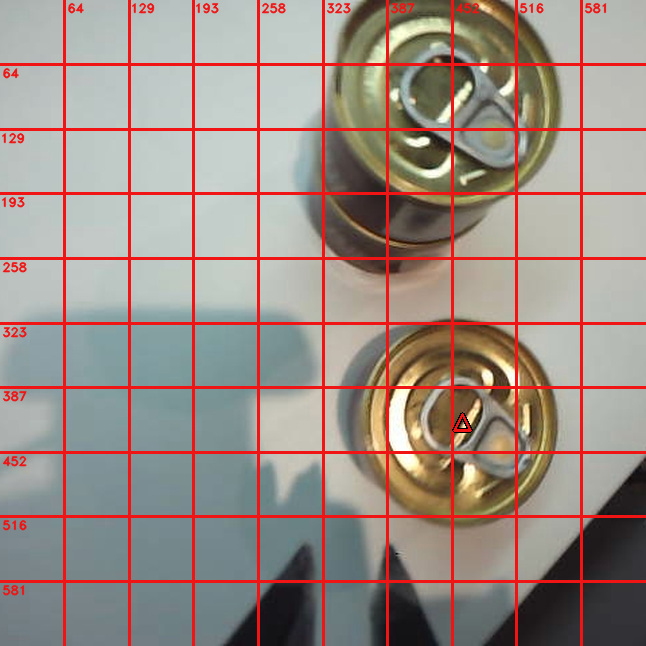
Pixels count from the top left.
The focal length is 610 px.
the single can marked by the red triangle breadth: 54 mm
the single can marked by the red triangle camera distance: 163 mm
